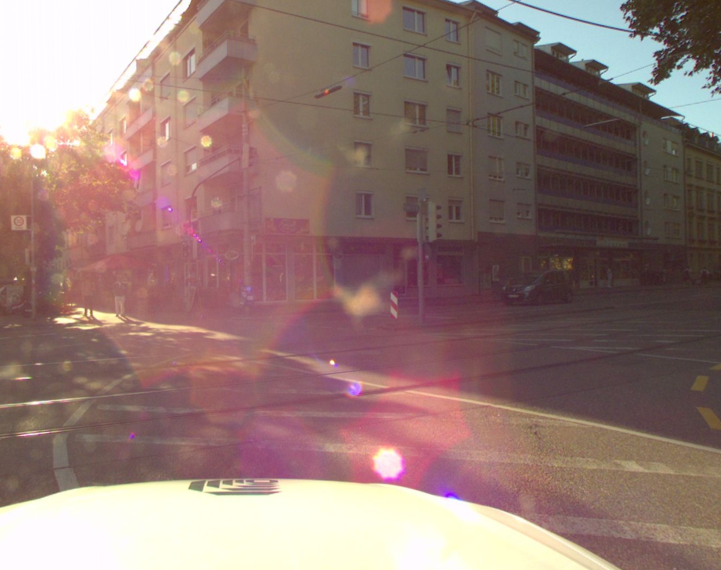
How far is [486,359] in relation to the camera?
430 inches

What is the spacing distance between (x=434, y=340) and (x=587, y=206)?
38948mm

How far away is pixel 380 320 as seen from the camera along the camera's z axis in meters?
19.8

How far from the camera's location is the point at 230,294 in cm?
2599

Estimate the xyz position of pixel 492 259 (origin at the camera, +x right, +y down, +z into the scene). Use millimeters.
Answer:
(7770, -1640, 37872)

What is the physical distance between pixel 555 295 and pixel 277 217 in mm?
14242

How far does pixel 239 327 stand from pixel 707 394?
12.4m

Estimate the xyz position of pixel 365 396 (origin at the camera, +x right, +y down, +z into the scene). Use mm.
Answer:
(-12, 1424, 7344)

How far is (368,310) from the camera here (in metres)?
26.5

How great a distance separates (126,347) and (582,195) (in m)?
42.9

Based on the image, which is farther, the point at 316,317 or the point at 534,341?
the point at 316,317

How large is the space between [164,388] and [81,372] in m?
2.13

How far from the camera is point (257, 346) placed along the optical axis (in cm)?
1222

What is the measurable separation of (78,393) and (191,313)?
14.8 metres

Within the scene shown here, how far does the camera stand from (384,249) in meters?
31.8

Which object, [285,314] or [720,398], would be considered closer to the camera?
[720,398]

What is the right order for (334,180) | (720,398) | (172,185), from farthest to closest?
(172,185)
(334,180)
(720,398)

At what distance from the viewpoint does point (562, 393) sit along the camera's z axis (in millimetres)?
7913

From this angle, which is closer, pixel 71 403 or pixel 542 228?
pixel 71 403

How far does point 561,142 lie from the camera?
49.6 metres

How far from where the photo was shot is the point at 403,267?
135 ft

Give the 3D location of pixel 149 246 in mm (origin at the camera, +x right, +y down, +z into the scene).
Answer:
(-14039, -2495, 34233)

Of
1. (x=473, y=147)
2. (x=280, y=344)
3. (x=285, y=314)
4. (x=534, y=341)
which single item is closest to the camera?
(x=280, y=344)
